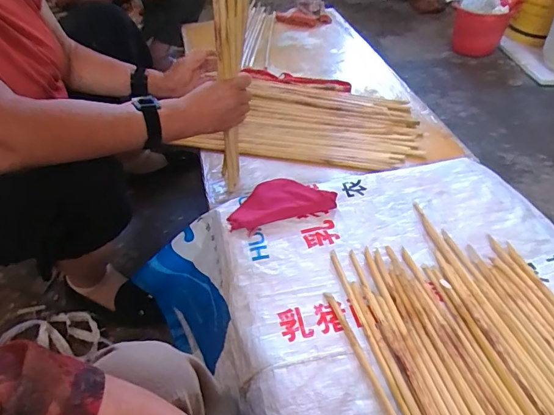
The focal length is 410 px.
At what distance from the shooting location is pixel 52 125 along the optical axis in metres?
0.517

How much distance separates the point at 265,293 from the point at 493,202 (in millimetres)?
391

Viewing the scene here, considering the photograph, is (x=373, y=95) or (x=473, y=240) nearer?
(x=473, y=240)

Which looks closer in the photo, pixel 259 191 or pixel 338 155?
pixel 259 191

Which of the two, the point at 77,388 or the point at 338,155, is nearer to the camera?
the point at 77,388

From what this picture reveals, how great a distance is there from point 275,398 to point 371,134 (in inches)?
23.00

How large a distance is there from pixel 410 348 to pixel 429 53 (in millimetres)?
1443

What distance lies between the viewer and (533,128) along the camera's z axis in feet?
4.087

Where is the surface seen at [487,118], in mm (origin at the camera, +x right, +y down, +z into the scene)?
(665, -283, 1304)

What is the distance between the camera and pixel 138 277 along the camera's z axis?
756 mm

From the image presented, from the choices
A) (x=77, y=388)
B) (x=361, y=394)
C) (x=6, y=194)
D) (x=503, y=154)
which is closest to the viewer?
(x=77, y=388)

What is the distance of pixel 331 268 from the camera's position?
57.4 centimetres

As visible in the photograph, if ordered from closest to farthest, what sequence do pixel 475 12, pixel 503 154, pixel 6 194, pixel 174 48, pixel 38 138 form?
pixel 38 138 < pixel 6 194 < pixel 503 154 < pixel 475 12 < pixel 174 48

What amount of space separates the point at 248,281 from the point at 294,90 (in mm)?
617

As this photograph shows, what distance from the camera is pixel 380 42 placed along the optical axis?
67.90 inches

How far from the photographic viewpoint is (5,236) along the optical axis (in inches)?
25.32

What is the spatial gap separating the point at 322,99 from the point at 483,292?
60.3cm

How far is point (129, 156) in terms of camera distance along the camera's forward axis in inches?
45.01

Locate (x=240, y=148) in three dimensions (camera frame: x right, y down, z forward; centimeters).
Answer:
(-7.6, -12.4, 86.8)

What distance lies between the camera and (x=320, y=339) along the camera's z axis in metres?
0.497

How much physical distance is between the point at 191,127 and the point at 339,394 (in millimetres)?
407

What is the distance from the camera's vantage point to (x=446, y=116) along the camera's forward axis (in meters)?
1.295

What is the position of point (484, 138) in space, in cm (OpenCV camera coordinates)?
(63.2, -21.0, 125.7)
